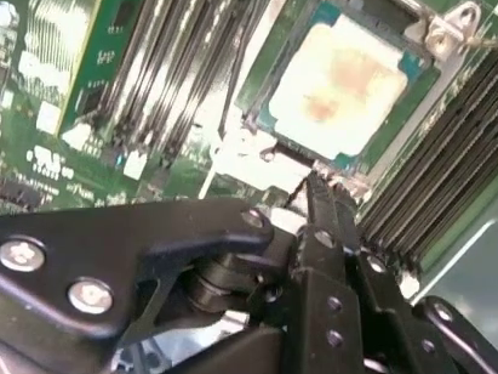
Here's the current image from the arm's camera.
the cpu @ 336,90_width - 0.043 m
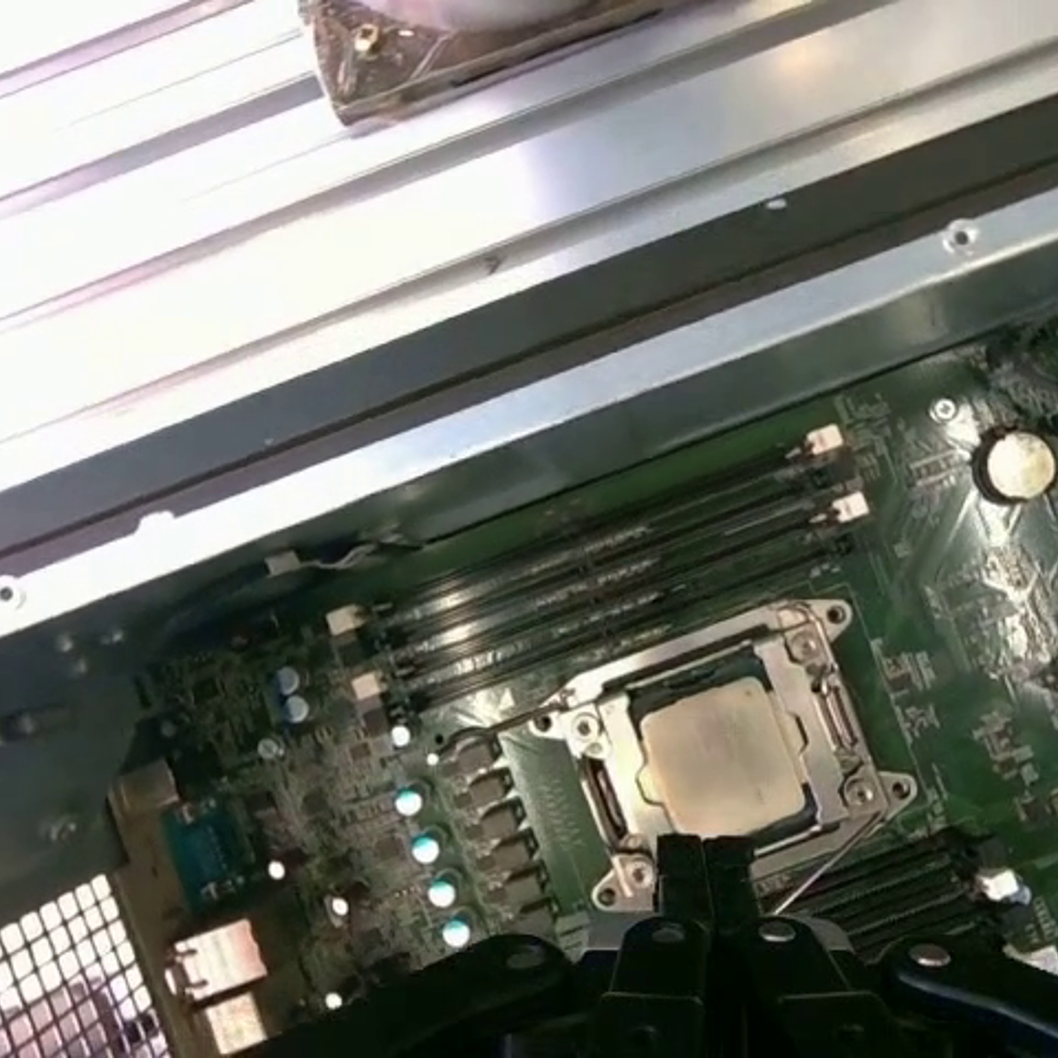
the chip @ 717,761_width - 0.045 m
